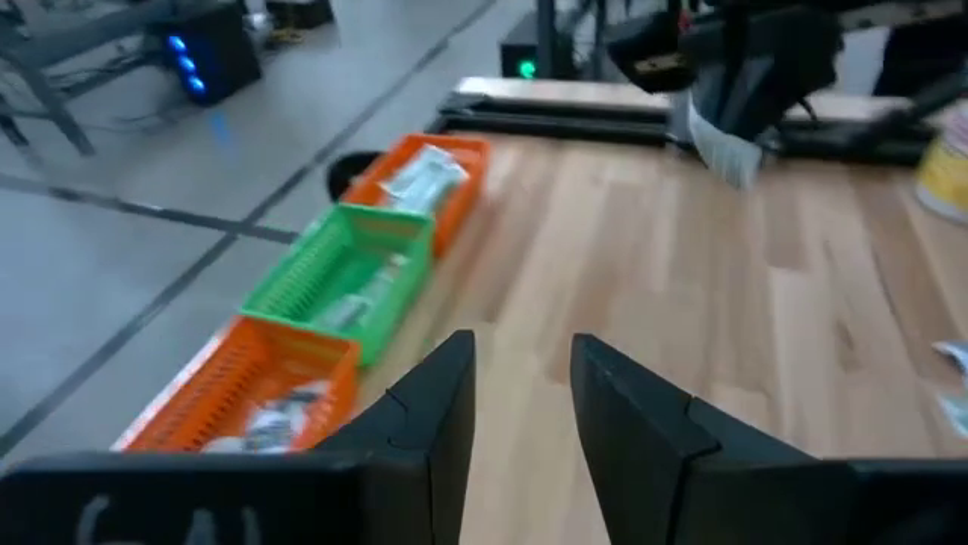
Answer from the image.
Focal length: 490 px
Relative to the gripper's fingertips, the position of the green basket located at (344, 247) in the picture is higher.
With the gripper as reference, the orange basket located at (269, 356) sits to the left.
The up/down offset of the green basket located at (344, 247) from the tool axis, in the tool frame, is 85 millimetres down.
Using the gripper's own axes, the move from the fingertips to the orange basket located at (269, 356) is 189 millimetres left, 143 millimetres down and 257 millimetres forward.
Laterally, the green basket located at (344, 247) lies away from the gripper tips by 155 millimetres left.
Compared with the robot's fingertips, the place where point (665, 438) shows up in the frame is lower.
